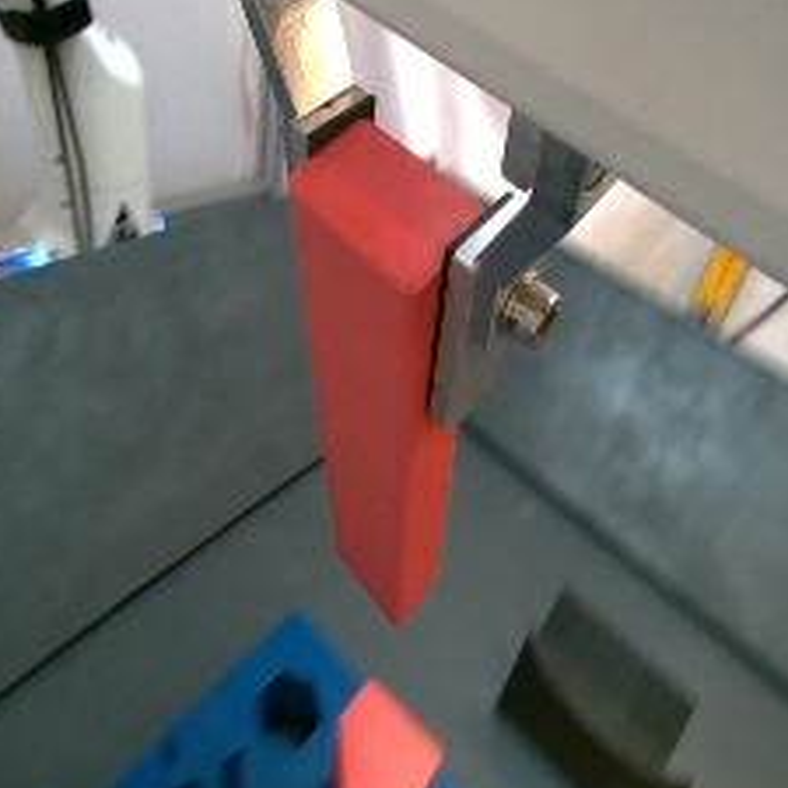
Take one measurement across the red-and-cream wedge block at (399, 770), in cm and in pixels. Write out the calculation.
True size ≈ 5.7 cm
Edge pixels: (332, 764), (437, 774)
Apparent size = sqrt((437 - 332)^2 + (774 - 764)^2) = 105 px
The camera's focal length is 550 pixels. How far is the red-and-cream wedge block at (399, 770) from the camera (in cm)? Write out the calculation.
Distance = focal length * true size / apparent size = 550 * 5.7 / 105 = 29.9 cm
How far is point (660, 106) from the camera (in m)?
0.061
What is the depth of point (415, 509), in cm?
16.9
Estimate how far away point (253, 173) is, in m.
1.115
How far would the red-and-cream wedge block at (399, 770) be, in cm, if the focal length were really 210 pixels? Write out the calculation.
Distance = focal length * true size / apparent size = 210 * 5.7 / 105 = 11.4 cm
